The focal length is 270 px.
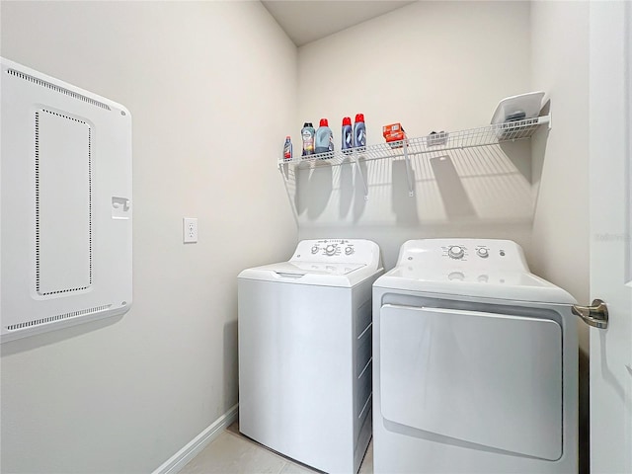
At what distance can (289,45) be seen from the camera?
2.17m

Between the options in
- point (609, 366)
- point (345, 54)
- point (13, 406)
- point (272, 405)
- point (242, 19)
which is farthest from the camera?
point (345, 54)

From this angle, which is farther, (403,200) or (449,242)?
(403,200)

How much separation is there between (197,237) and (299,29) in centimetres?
184

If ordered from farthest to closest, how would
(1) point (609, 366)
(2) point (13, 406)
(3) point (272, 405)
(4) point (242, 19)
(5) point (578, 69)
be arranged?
1. (4) point (242, 19)
2. (3) point (272, 405)
3. (5) point (578, 69)
4. (2) point (13, 406)
5. (1) point (609, 366)

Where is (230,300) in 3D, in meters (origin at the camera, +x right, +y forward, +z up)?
(-0.50, 1.56, -0.37)

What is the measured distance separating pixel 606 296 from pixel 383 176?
148cm

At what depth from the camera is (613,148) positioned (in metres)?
0.54

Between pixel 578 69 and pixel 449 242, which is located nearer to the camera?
pixel 578 69

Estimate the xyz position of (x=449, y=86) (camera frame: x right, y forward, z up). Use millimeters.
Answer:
(866, 1724, 975)

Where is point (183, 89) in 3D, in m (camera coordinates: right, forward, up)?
(-0.64, 1.28, 0.71)

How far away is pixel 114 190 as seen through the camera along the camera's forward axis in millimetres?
987

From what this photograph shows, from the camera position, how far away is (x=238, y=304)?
147cm

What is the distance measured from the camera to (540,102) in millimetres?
1272

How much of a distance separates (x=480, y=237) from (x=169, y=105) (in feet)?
6.08

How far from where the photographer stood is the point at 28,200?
0.78 m

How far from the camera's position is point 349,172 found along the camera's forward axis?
203cm

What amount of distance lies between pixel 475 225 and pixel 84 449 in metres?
2.12

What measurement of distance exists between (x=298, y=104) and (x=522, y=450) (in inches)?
97.1

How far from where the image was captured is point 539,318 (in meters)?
0.91

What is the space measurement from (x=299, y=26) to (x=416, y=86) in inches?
40.5

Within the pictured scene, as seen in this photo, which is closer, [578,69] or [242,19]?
[578,69]

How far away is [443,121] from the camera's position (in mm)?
1736
